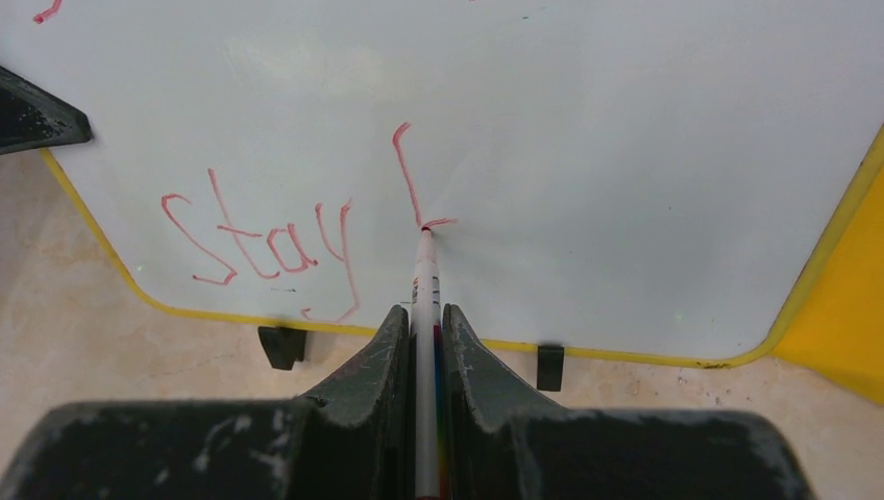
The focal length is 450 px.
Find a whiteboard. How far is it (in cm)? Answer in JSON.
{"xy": [636, 140], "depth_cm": 16.9}
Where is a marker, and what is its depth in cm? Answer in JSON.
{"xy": [424, 286], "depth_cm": 15.4}
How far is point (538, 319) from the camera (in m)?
0.233
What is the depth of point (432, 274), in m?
0.168
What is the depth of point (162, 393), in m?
0.291
